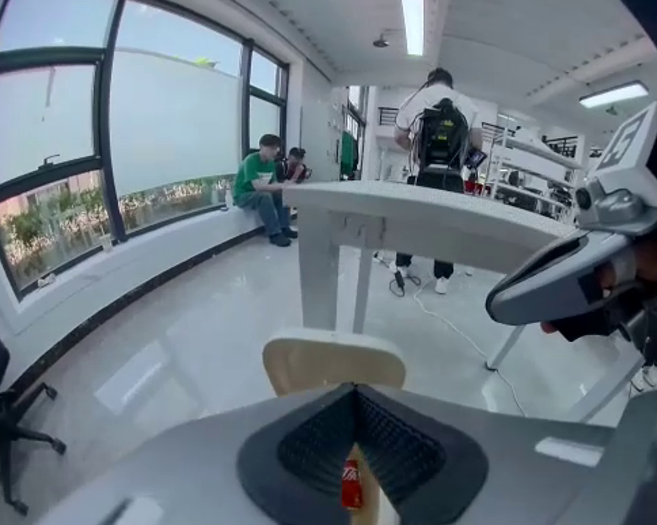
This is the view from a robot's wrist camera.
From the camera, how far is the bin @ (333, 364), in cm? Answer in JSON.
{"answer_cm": 22.8}
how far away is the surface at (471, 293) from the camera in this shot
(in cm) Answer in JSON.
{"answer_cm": 139.1}
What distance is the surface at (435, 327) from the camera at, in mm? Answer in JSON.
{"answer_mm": 1064}
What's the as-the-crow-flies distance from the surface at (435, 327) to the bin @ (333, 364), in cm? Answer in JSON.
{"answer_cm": 106.9}
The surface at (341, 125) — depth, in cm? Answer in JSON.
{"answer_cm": 339.8}
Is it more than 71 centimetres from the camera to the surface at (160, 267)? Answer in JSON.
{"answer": true}
